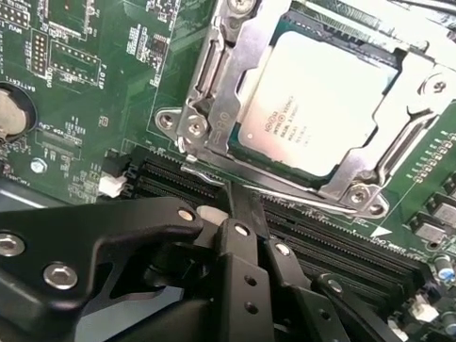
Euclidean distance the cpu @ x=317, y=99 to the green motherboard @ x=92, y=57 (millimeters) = 86
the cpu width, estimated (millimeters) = 45
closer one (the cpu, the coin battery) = cpu
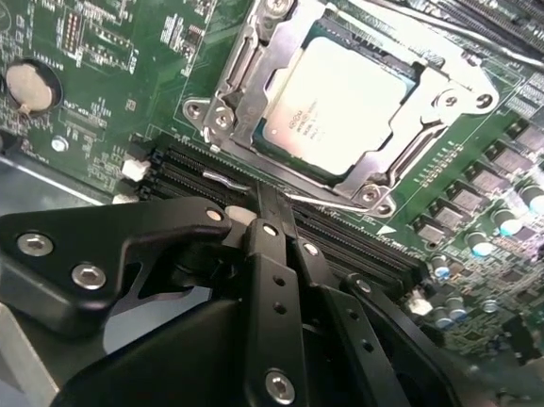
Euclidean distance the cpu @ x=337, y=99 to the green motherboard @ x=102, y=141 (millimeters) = 107
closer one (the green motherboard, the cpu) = cpu
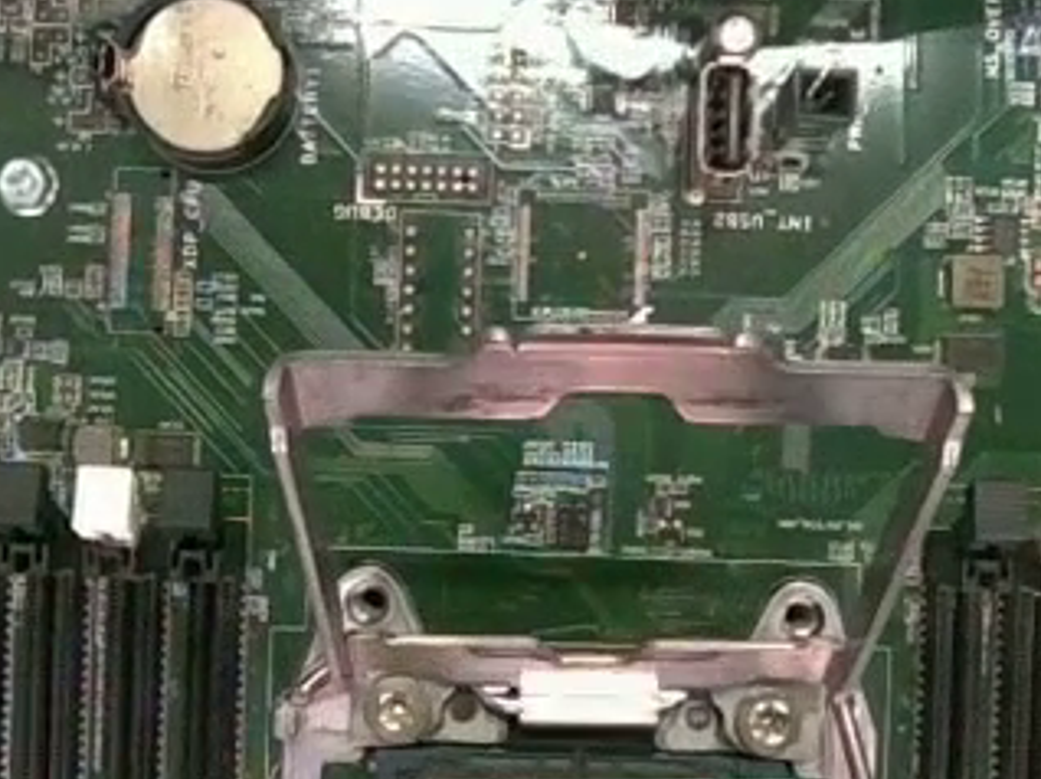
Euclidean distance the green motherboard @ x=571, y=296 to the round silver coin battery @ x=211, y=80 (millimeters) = 53
